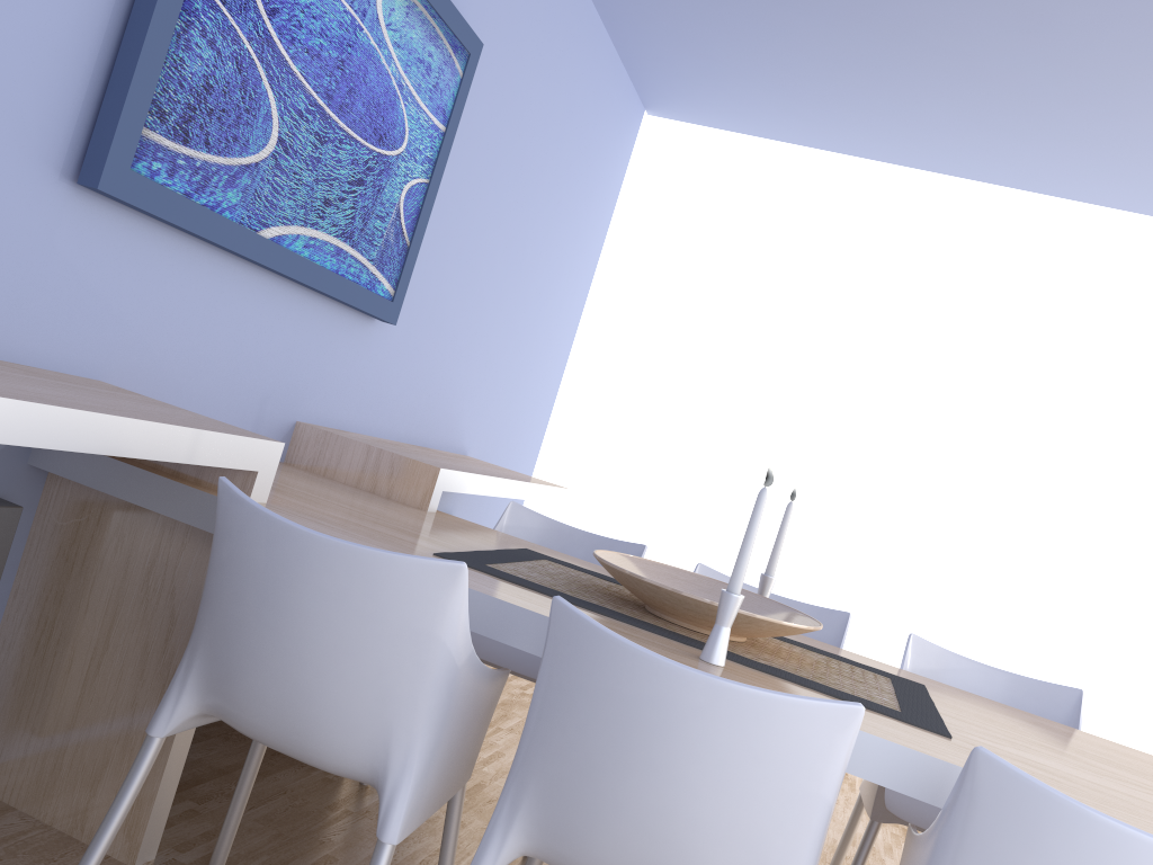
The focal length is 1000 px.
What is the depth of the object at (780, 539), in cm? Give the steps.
Endpoints: (794, 489), (766, 597)
Real span ~ 27.1 cm
Span in pixels = sqrt((794 - 766)**2 + (597 - 489)**2) = 112 px
Depth = focal length * real span / span in pixels = 1000 * 27.1 / 112 = 242.0 cm
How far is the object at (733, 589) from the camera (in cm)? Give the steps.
Endpoints: (772, 473), (709, 663)
Real span ~ 34.1 cm
Span in pixels = sqrt((772 - 709)**2 + (663 - 473)**2) = 200 px
Depth = focal length * real span / span in pixels = 1000 * 34.1 / 200 = 170.5 cm
